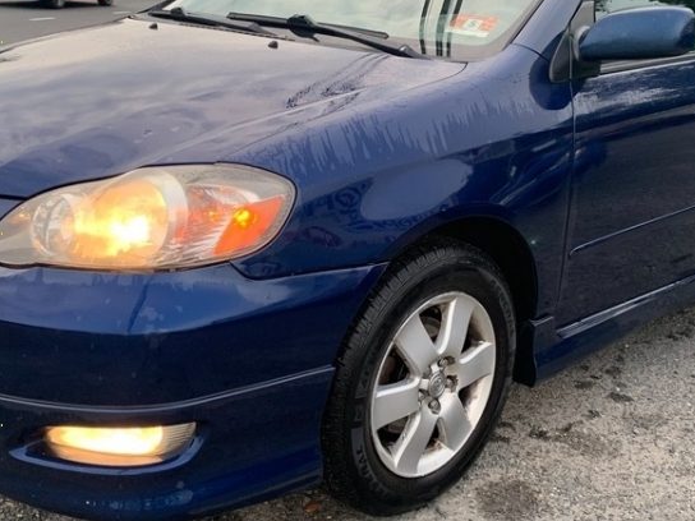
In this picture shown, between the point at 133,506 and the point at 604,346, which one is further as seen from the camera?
the point at 604,346

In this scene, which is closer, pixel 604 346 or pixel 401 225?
pixel 401 225

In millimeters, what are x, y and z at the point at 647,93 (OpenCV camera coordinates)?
(913, -508, 2792)

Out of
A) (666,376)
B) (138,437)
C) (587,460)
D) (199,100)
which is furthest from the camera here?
(666,376)

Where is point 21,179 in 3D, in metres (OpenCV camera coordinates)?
(-0.70, -0.18, 1.98)

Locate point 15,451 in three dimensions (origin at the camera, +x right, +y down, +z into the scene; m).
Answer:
(-0.69, 0.40, 1.91)

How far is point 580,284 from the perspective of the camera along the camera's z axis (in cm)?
273

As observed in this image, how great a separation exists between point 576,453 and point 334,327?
1122 mm

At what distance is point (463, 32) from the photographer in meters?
2.63

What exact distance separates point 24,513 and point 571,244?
1.63 metres

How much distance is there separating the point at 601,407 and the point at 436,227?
3.98 feet

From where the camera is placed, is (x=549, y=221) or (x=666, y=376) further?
(x=666, y=376)

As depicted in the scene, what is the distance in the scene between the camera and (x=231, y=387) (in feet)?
6.24

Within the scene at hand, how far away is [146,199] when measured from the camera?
189 cm

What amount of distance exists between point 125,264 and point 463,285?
2.92ft

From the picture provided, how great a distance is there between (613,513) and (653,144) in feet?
3.66

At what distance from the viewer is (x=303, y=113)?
213 cm

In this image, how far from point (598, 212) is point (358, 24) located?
0.92 metres

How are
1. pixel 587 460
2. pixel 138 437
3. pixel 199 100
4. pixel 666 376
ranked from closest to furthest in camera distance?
pixel 138 437, pixel 199 100, pixel 587 460, pixel 666 376

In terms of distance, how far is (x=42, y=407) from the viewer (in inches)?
73.0

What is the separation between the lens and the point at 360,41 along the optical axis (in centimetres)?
267

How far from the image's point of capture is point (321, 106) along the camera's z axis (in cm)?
216

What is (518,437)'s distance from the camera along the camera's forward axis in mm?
2850
